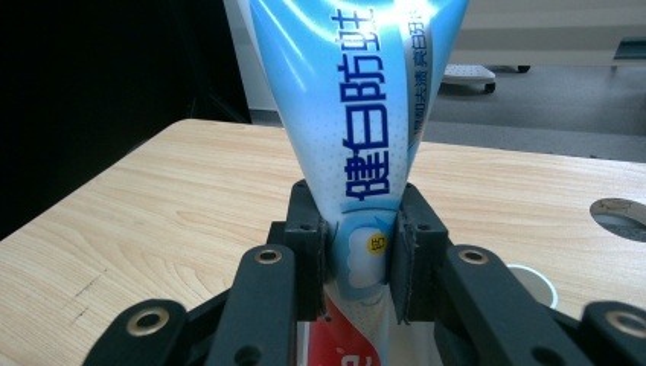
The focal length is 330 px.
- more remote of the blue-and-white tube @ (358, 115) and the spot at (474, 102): spot at (474, 102)
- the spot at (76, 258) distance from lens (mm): 305
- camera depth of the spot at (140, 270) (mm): 282
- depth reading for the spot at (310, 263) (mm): 77
